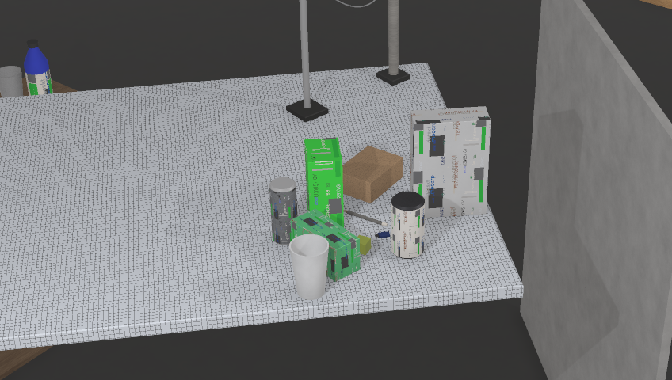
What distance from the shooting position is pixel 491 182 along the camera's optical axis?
14.201 feet

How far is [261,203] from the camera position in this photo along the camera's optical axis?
270.9 centimetres

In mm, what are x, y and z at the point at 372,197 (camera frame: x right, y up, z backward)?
(76, -16, -2695)

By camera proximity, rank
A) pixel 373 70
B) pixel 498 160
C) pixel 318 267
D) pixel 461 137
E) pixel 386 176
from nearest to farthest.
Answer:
pixel 318 267 → pixel 461 137 → pixel 386 176 → pixel 373 70 → pixel 498 160

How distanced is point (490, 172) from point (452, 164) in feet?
5.967

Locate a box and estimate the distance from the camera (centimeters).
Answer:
[371, 173], 270.3 centimeters

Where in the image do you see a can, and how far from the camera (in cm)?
[407, 225], 248.1 cm

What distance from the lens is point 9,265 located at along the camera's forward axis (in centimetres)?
254.2

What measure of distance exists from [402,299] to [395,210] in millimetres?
176

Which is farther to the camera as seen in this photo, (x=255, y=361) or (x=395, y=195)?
(x=255, y=361)

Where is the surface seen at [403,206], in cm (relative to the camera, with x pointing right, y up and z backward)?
(13.0, -3.1, -246.8)

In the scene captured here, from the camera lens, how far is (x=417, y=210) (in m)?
2.469

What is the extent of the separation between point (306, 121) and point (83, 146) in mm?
515

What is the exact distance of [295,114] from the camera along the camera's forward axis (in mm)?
3015

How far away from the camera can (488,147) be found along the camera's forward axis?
2569mm

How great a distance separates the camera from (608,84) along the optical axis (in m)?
2.745

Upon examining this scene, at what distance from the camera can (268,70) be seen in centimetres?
506.1

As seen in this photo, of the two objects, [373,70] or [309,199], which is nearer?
[309,199]

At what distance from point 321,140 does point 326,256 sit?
0.315m
